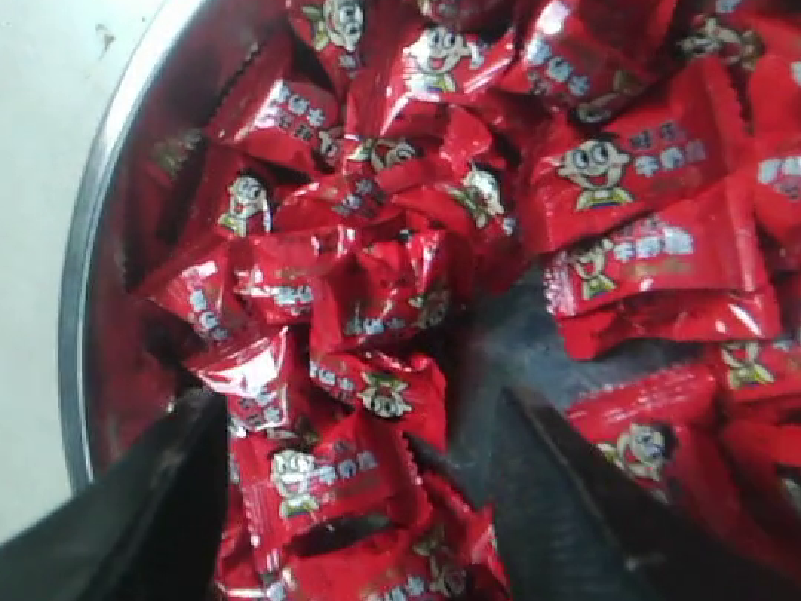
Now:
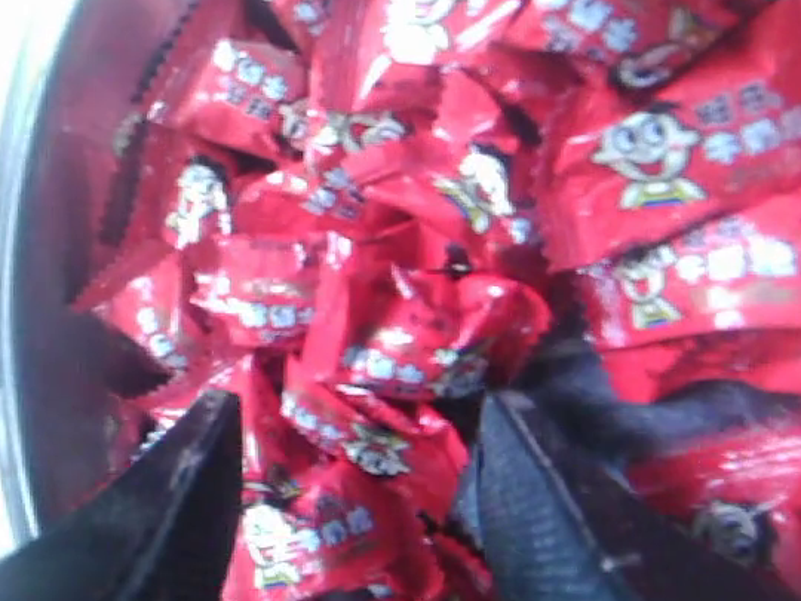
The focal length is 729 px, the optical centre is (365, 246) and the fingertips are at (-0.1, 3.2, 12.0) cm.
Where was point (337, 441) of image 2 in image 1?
[353, 391]
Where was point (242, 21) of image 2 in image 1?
[292, 67]
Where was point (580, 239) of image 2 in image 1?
[547, 232]
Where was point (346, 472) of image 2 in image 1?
[356, 423]
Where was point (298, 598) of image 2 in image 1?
[317, 523]
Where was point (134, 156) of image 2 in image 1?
[196, 170]
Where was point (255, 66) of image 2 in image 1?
[302, 100]
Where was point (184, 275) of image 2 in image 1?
[229, 264]
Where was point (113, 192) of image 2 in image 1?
[173, 199]
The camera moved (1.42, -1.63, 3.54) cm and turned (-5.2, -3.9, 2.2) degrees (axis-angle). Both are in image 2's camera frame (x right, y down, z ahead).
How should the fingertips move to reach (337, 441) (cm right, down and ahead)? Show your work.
Match in image 1: (353, 391)
Lens distortion: small
Without the rotation = (353, 391) rotated by (5.2, 3.9, -2.2) degrees = (407, 323)
Parallax in y = 323 - 441 = -118 px
Pixels from centre = 323 - 246 = 77 px
Depth = (focal length * move down - pixels from centre * move ahead) / parallax = (729 * (-1.63) - 77 * 3.54) / (-118) = (-1188.27 - 272.58) / (-118) = -1460.85 / (-118) = 12.4 cm
Right of the camera = (x - centre x) * depth / focal length = (337 - 365) * 12.4 / 729 = -0.5 cm
Down from the camera = (y - centre y) * depth / focal length = (441 - 246) * 12.4 / 729 = 3.3 cm
Offset = (right, down, depth) - fingertips = (-0.5, 3.3, 12.4) - (-0.1, 3.2, 12.0) = (-0.4, 0.1, 0.4) cm
Would closing now pinch that exact spot? yes
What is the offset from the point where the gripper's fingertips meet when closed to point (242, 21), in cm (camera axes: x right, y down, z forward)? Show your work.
Match in image 1: (292, 67)
Lens distortion: small
Without the rotation = (292, 67) rotated by (5.2, 3.9, -2.2) degrees = (332, -2)
Parallax in x = 332 - 242 = 90 px
Pixels from centre = 332 - 365 = -33 px
Depth = (focal length * move right - pixels from centre * move ahead) / parallax = (729 * 1.42 - (-33) * 3.54) / 90 = (1035.18 - (-116.82)) / 90 = 1152 / 90 = 12.8 cm
Right of the camera = (x - centre x) * depth / focal length = (242 - 365) * 12.8 / 729 = -2.2 cm
Down from the camera = (y - centre y) * depth / focal length = (21 - 246) * 12.8 / 729 = -4.0 cm
Offset = (right, down, depth) - fingertips = (-2.2, -4.0, 12.8) - (-0.1, 3.2, 12.0) = (-2.1, -7.2, 0.8) cm
Would closing now pinch that exact spot? no
